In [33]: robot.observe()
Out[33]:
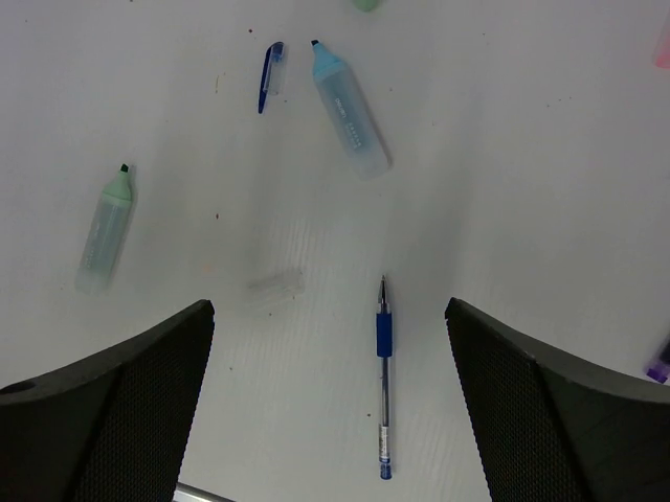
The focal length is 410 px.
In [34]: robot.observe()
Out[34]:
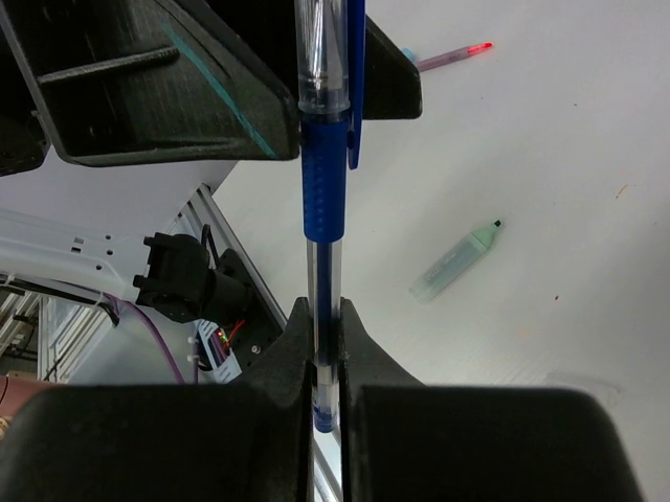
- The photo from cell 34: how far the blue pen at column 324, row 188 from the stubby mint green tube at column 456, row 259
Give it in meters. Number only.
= 0.303
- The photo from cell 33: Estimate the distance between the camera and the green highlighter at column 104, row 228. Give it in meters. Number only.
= 0.312
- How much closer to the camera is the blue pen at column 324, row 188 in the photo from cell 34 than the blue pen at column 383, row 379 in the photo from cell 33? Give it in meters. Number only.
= 0.186
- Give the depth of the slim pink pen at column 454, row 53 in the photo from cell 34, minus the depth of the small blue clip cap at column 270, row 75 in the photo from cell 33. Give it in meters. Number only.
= 0.181
